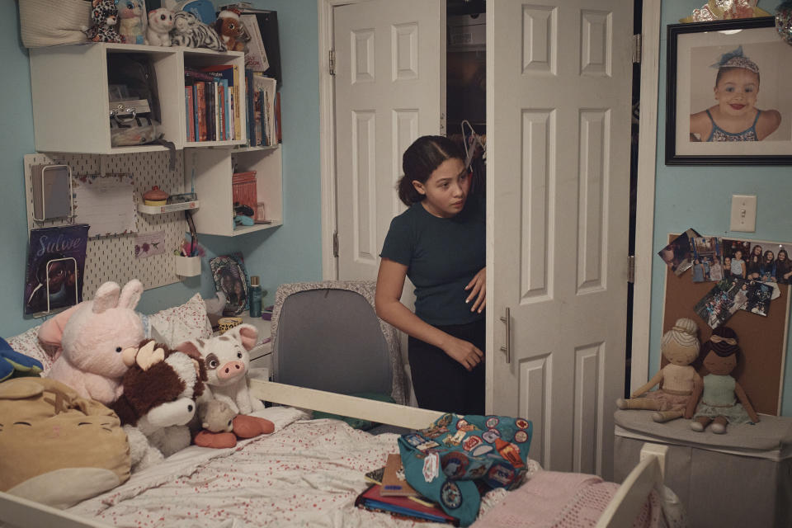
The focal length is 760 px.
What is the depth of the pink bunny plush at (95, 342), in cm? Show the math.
Endpoints: (133, 279), (83, 397)
Actual span ≈ 35.3 cm
Span in the image = √((133 - 83)² + (397 - 279)²) = 128 px
Distance = focal length · actual span / span in the image = 760 · 35.3 / 128 = 209.6 cm
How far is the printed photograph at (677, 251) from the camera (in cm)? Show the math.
Endpoints: (668, 266), (701, 235)
Actual span ≈ 15.5 cm
Span in the image = √((701 - 668)² + (266 - 235)²) = 45 px
Distance = focal length · actual span / span in the image = 760 · 15.5 / 45 = 261.8 cm
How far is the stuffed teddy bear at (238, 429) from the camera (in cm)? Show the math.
Endpoints: (195, 445), (265, 419)
Actual span ≈ 21.9 cm
Span in the image = √((265 - 195)² + (445 - 419)²) = 75 px
Distance = focal length · actual span / span in the image = 760 · 21.9 / 75 = 221.9 cm
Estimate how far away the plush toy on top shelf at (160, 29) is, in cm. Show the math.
Endpoints: (160, 7), (160, 46)
Actual span ≈ 13.2 cm
Span in the image = 46 - 7 = 39 px
Distance = focal length · actual span / span in the image = 760 · 13.2 / 39 = 257.2 cm
